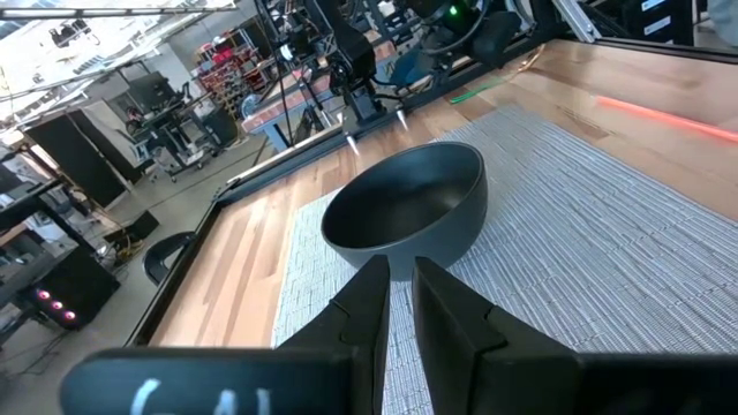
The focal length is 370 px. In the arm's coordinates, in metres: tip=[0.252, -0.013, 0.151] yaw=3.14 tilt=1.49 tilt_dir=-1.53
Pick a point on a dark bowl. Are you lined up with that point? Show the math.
Dark bowl: pixel (406, 213)
Where the gripper would land, going straight down: below the picture
Offset right in the picture ≈ -0.023 m
Offset up in the picture ≈ 0.256 m
Picture right, in the arm's axes = (cos(yaw), sin(yaw)) = (cos(3.14), sin(3.14)) = (-1.000, 0.002)
Picture up, in the arm's axes = (-sin(yaw), cos(yaw)) = (-0.002, -1.000)
Move = offset right * picture right + offset up * picture up = -0.023 * (-1.000, 0.002) + 0.256 * (-0.002, -1.000) = (0.022, -0.256) m
New position = tip + move = (0.252, -0.013) + (0.022, -0.256) = (0.274, -0.269) m
Distance to move = sqrt(0.022^2 + (-0.256)^2) = 0.257 m
Lined up (within 0.02 m)? 0.257 >= 0.02, so no
